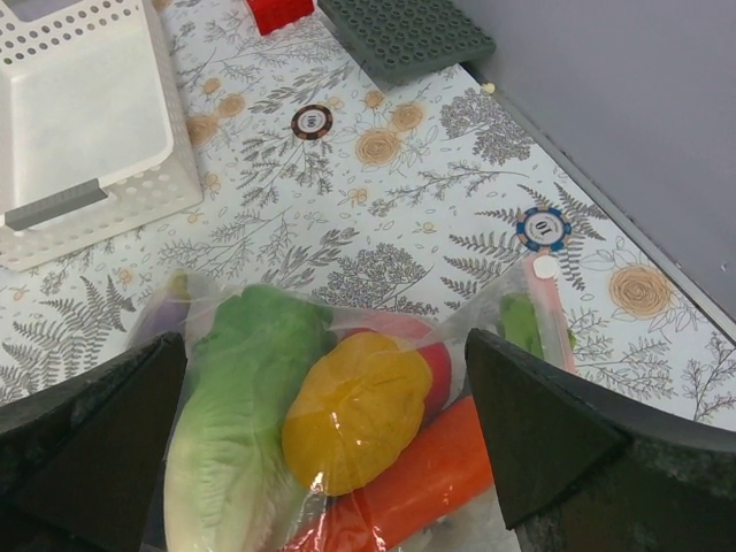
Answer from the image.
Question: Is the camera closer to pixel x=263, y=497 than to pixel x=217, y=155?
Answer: Yes

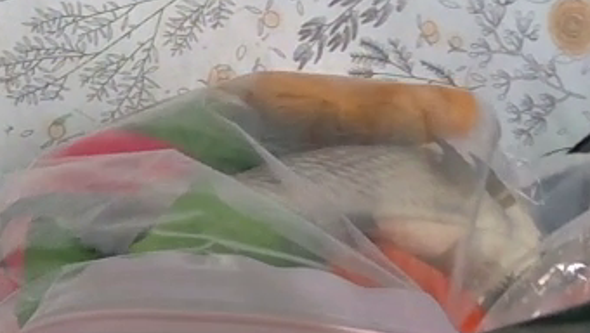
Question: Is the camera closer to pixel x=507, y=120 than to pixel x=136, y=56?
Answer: No

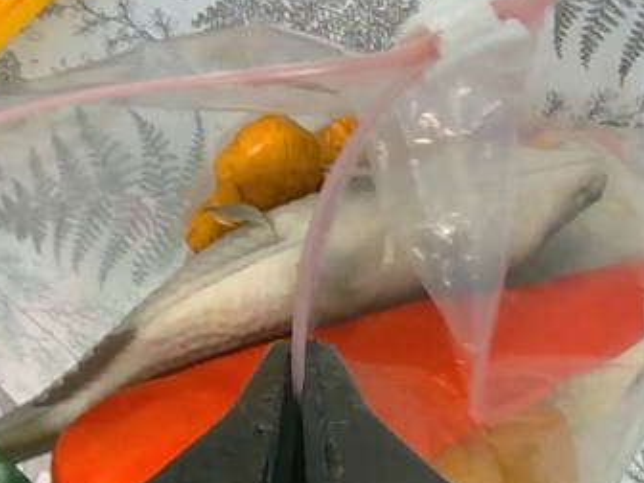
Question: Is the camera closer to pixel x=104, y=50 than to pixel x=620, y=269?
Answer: No

